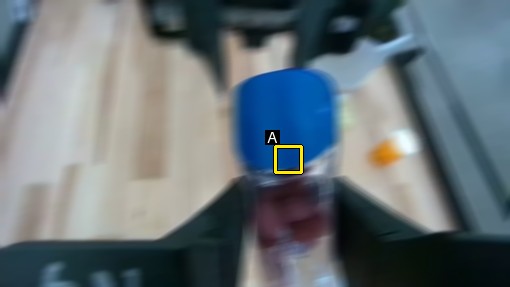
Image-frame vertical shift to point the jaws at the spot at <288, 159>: up
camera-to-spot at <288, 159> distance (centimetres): 7.9
